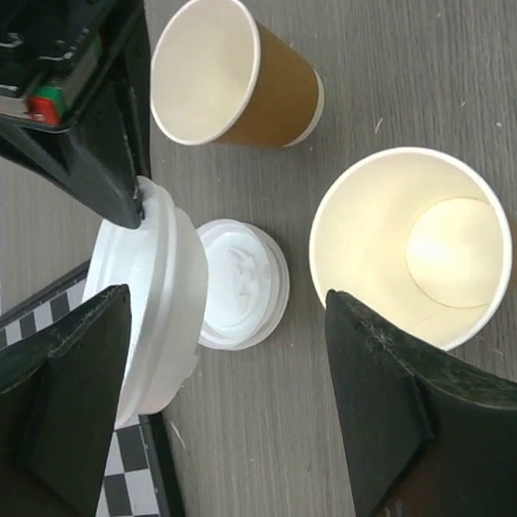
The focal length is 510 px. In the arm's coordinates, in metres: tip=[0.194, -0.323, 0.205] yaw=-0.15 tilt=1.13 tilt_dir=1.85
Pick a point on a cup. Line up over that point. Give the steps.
Cup: at (417, 240)
Spot straight below the gripper: (448, 291)
Error right in the picture ≈ -0.016 m
Error up in the picture ≈ 0.029 m
Picture right, in the arm's axes = (cos(yaw), sin(yaw)) = (cos(-0.15), sin(-0.15)) = (0.989, -0.149)
Picture up, in the arm's axes = (-sin(yaw), cos(yaw)) = (0.149, 0.989)
Move = error right · picture right + error up · picture up = -0.016 · (0.989, -0.149) + 0.029 · (0.149, 0.989) = (-0.012, 0.031) m
New position = tip + move = (0.194, -0.323) + (-0.012, 0.031) = (0.182, -0.292) m
Length of the move = √((-0.012)² + 0.031²) = 0.033 m
Lined up to begin with (within 0.02 m)? 0.033 ≥ 0.02, so no
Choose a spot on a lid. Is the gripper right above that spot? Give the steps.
Lid: at (247, 266)
Spot straight below the gripper: (448, 291)
Error right in the picture ≈ -0.130 m
Error up in the picture ≈ 0.017 m
Picture right, in the arm's axes = (cos(yaw), sin(yaw)) = (cos(-0.15), sin(-0.15)) = (0.989, -0.149)
Picture up, in the arm's axes = (-sin(yaw), cos(yaw)) = (0.149, 0.989)
Move = error right · picture right + error up · picture up = -0.130 · (0.989, -0.149) + 0.017 · (0.149, 0.989) = (-0.126, 0.036) m
New position = tip + move = (0.194, -0.323) + (-0.126, 0.036) = (0.068, -0.287) m
Length of the move = √((-0.126)² + 0.036²) = 0.131 m
Lined up (within 0.02 m)? 0.131 ≥ 0.02, so no
